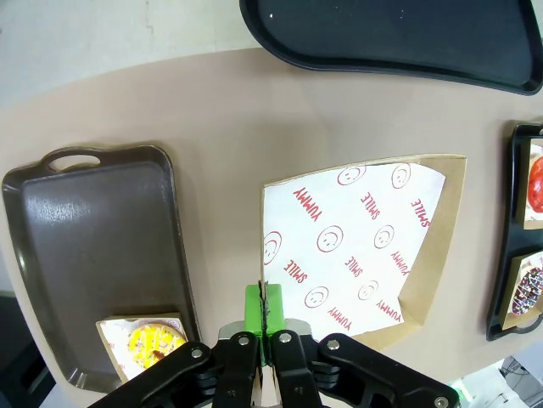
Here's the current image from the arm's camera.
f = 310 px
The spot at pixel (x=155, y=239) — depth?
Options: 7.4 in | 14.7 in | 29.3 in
14.7 in
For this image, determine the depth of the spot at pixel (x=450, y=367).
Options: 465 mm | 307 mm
465 mm
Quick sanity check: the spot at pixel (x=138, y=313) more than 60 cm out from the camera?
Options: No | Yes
No
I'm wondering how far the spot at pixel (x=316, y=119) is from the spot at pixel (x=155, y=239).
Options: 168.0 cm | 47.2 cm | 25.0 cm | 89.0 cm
25.0 cm
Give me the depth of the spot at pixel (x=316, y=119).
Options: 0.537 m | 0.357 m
0.357 m
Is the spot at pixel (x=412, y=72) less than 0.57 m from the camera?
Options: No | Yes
Yes
